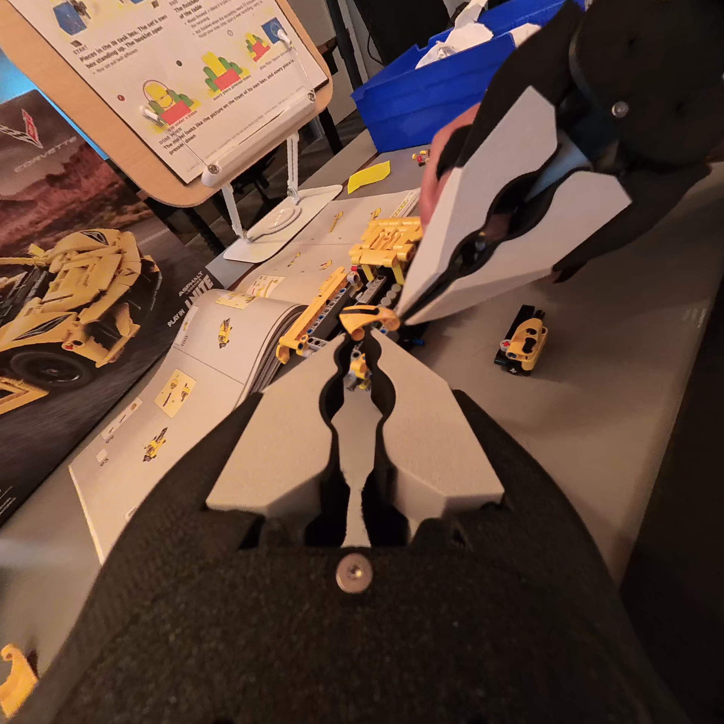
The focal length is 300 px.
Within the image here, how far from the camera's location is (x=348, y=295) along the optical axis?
269 millimetres

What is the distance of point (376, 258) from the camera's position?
0.234 m

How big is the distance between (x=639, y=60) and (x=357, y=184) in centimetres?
47.6

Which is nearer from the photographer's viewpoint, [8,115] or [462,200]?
[462,200]

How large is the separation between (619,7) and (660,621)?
0.223 meters

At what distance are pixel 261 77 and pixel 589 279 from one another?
0.491 m

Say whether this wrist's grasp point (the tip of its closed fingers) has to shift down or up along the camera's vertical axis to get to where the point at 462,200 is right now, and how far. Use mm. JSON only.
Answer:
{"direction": "up", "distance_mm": 52}

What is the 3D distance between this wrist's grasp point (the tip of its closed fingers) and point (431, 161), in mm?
101

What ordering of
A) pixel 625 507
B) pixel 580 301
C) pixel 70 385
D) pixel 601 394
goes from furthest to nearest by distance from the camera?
pixel 70 385
pixel 580 301
pixel 601 394
pixel 625 507

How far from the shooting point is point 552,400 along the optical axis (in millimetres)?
182

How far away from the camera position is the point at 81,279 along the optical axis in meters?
0.346

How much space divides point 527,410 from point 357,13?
562.1 centimetres

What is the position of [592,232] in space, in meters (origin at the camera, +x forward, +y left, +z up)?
(0.126, -0.096, 0.054)

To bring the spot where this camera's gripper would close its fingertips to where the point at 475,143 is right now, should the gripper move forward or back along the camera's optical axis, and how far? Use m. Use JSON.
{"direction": "back", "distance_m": 0.030}

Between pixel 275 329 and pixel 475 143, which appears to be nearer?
pixel 475 143

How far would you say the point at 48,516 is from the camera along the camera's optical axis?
303mm

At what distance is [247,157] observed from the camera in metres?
0.405

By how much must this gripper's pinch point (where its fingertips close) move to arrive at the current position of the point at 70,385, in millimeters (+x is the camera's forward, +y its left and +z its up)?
(197, 336, -42)

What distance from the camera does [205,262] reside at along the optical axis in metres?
2.520

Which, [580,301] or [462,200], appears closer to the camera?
[462,200]

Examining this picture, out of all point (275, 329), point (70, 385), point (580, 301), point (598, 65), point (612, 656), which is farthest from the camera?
point (70, 385)

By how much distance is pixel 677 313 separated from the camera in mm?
184

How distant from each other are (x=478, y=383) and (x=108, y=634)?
0.664ft

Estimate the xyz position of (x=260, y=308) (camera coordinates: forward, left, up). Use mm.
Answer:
(318, 106, 56)

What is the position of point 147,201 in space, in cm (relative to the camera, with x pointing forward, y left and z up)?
(136.3, 96.2, 72.0)

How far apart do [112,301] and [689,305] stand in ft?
1.764

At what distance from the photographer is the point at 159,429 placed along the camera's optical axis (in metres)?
0.315
